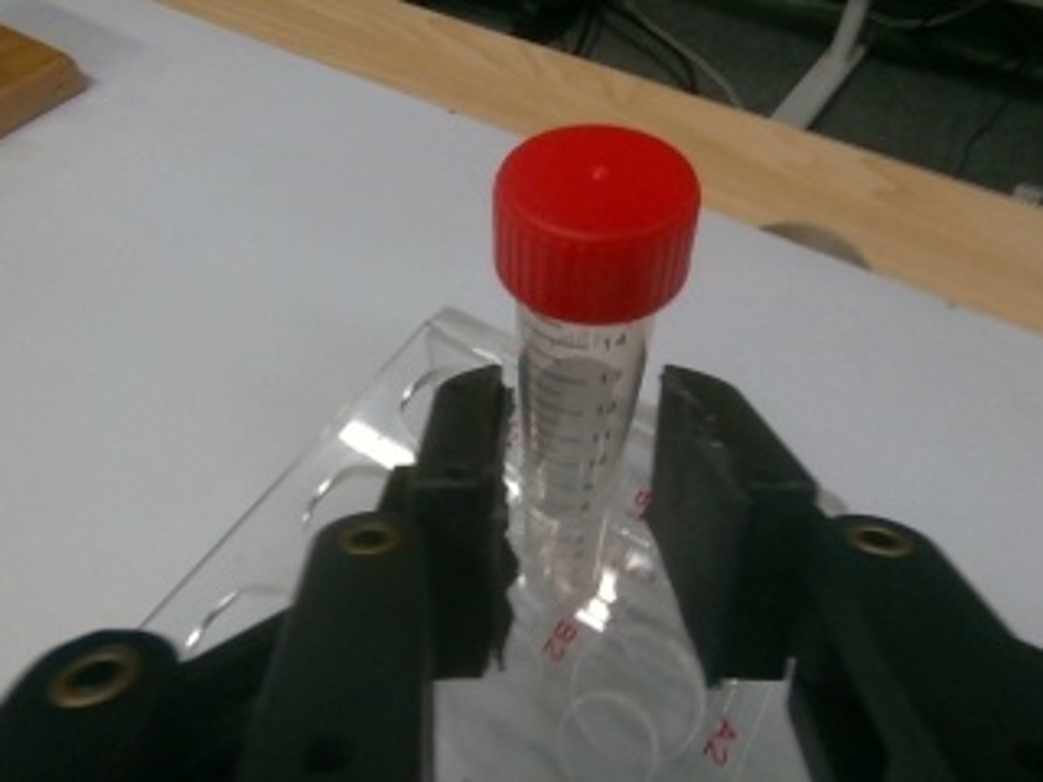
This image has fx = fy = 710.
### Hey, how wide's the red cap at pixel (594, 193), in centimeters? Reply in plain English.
The estimated width of the red cap at pixel (594, 193) is 1.6 cm.

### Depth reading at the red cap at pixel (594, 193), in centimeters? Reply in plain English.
The red cap at pixel (594, 193) lies at roughly 5.7 cm from the camera.

